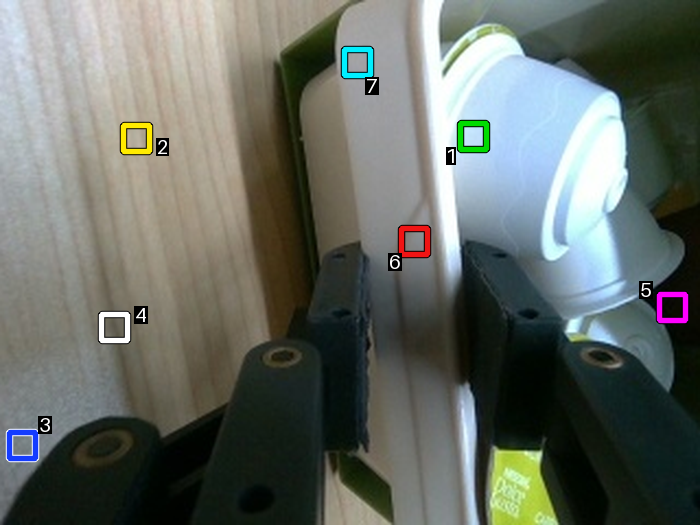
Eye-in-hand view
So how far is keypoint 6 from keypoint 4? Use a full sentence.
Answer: Taking depth into account, keypoint 6 and keypoint 4 are 6.4 cm apart.
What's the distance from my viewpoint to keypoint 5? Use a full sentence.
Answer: Keypoint 5 appears at a camera distance of 12.3 cm.
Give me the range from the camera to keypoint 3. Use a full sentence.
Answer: The picture puts keypoint 3 at a depth of 8.4 cm.
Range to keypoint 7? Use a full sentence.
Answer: The depth at keypoint 7 is 7.9 cm.
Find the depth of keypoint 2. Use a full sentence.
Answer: The range from the camera to keypoint 2 is 10.4 cm.
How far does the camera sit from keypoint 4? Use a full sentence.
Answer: From the lens, keypoint 4 is about 9.9 cm away.
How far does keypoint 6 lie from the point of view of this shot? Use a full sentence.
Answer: The range from the camera to keypoint 6 is 7.9 cm.
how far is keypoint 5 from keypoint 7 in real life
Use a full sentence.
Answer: The actual distance between keypoint 7 and keypoint 5 is close to 10.6 cm.
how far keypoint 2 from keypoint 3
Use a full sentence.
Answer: The distance separating keypoint 2 and keypoint 3 is roughly 6.3 cm.
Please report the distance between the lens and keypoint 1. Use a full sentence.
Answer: Keypoint 1 is at a depth of 8.4 cm.
